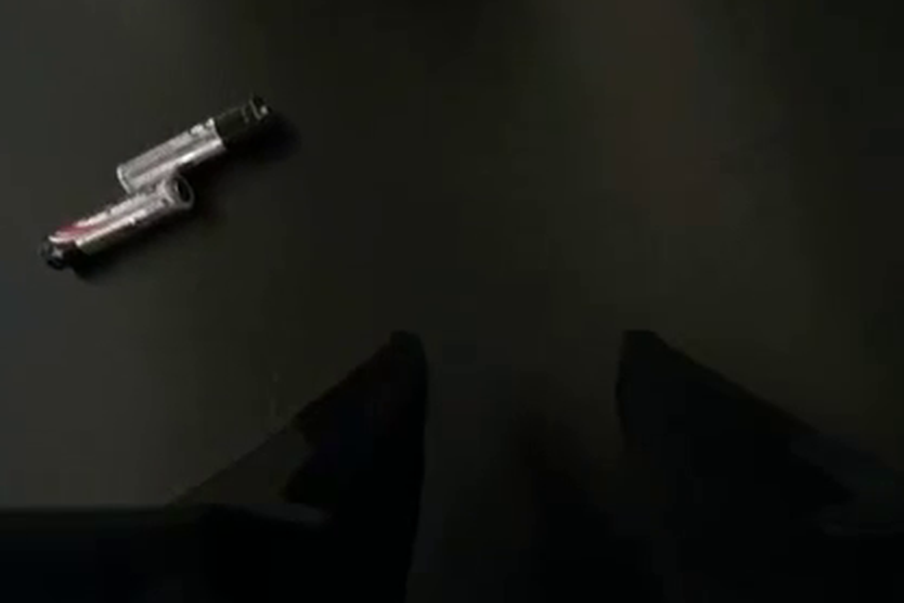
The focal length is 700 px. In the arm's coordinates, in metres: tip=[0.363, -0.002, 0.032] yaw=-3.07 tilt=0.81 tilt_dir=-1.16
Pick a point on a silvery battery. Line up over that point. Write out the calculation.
Silvery battery: pixel (155, 202)
Where the gripper would land: (554, 399)
Gap right in the image ≈ -0.095 m
Gap up in the image ≈ 0.054 m
Image right, in the arm's axes = (cos(yaw), sin(yaw)) = (cos(-3.07), sin(-3.07)) = (-0.997, -0.072)
Image up, in the arm's axes = (-sin(yaw), cos(yaw)) = (0.072, -0.997)
Move = gap right × image right + gap up × image up = -0.095 × (-0.997, -0.072) + 0.054 × (0.072, -0.997) = (0.099, -0.047) m
Target = tip + move = (0.363, -0.002) + (0.099, -0.047) = (0.462, -0.049) m
Distance to move = √(0.099² + (-0.047)²) = 0.110 m
Lined up before the move (within 0.02 m)? 0.110 ≥ 0.02, so no
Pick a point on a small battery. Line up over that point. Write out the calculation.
Small battery: pixel (241, 122)
Where the gripper would land: (554, 399)
Gap right in the image ≈ -0.071 m
Gap up in the image ≈ 0.071 m
Image right, in the arm's axes = (cos(yaw), sin(yaw)) = (cos(-3.07), sin(-3.07)) = (-0.997, -0.072)
Image up, in the arm's axes = (-sin(yaw), cos(yaw)) = (0.072, -0.997)
Move = gap right × image right + gap up × image up = -0.071 × (-0.997, -0.072) + 0.071 × (0.072, -0.997) = (0.076, -0.066) m
Target = tip + move = (0.363, -0.002) + (0.076, -0.066) = (0.439, -0.068) m
Distance to move = √(0.076² + (-0.066)²) = 0.101 m
Lined up before the move (within 0.02 m)? 0.101 ≥ 0.02, so no
